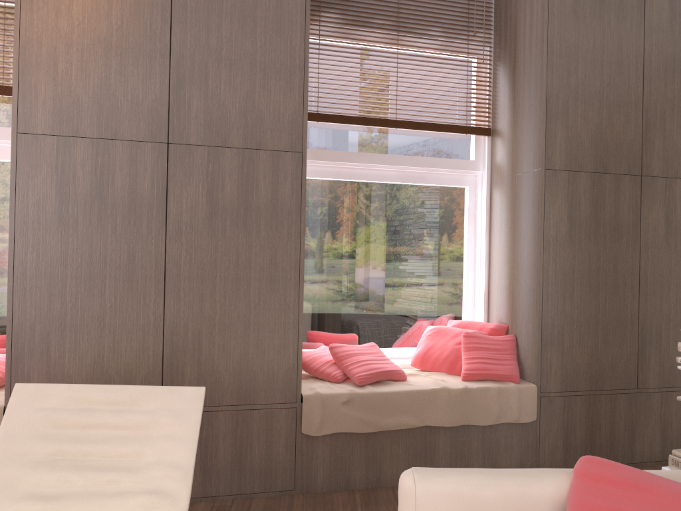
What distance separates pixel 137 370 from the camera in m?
2.90

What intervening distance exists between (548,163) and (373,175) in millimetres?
1107

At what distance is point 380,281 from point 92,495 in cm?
237

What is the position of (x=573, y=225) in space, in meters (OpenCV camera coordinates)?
(1.39, -0.18, 3.53)

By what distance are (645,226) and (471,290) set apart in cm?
116

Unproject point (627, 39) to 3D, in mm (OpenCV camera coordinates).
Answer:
(1763, -1326, 3623)

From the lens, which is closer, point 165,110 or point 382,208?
point 165,110

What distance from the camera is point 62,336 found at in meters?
2.81

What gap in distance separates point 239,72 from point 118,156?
0.74 meters

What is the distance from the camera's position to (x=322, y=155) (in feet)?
12.4

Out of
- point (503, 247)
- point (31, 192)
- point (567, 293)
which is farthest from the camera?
point (503, 247)

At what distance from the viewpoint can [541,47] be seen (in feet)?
11.5

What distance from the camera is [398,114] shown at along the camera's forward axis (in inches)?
155

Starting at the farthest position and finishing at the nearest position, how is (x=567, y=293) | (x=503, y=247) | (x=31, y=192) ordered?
(x=503, y=247)
(x=567, y=293)
(x=31, y=192)

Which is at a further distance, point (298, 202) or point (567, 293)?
point (567, 293)

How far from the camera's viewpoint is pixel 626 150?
362 cm

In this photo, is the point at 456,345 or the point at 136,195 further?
the point at 456,345

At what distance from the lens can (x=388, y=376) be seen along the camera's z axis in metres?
3.39

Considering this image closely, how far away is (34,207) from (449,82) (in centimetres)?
263

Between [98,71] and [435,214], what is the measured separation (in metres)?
2.28

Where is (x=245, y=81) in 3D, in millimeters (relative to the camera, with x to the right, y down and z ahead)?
(-490, -894, 3030)

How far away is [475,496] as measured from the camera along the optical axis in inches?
52.5

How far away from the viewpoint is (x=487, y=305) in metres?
4.05
